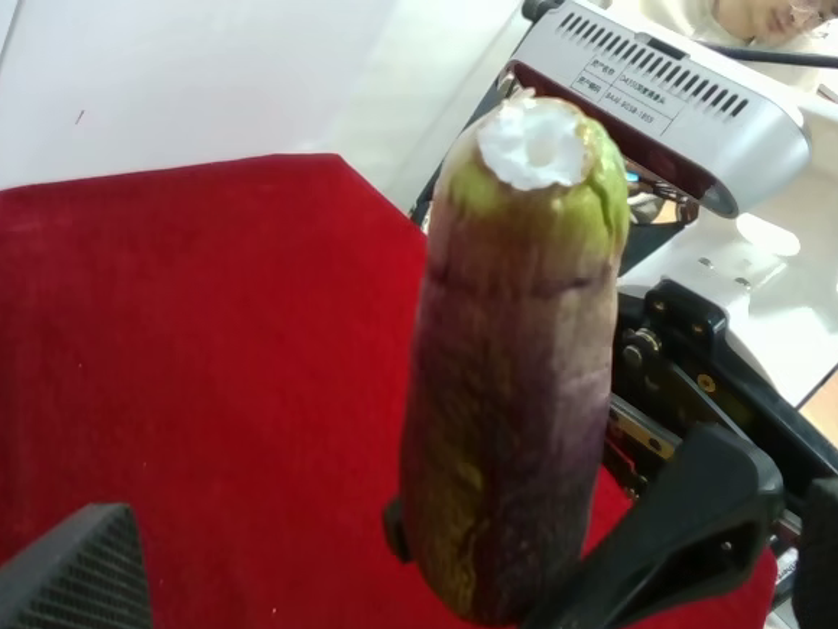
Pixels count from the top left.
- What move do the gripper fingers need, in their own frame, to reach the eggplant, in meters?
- Right: 0.008 metres, up: 0.011 metres and forward: 0.041 metres
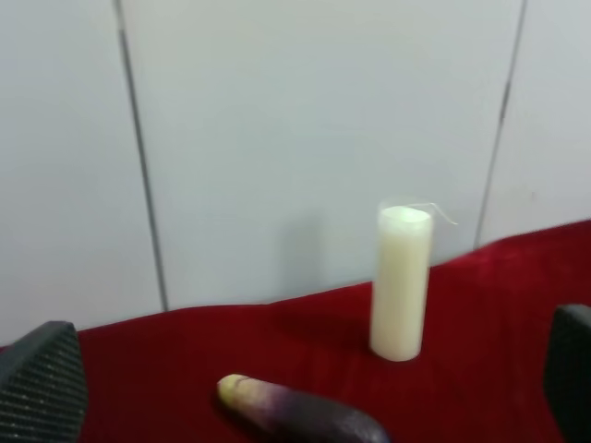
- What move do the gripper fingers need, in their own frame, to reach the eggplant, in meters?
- Left: 0.004 metres, down: 0.238 metres and forward: 0.242 metres
